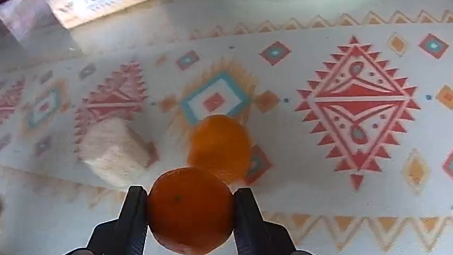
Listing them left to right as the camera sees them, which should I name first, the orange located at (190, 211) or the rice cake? the rice cake
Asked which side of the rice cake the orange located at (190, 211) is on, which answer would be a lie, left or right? left
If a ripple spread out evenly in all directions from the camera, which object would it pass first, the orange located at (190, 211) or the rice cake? the orange
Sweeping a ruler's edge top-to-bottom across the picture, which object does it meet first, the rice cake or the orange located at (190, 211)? the rice cake
